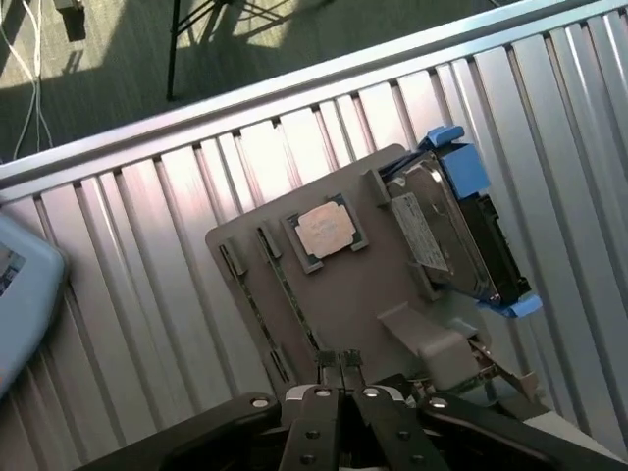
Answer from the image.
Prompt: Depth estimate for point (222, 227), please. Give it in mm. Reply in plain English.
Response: The depth is 364 mm.

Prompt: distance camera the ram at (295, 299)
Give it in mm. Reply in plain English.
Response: Its depth is about 363 mm.

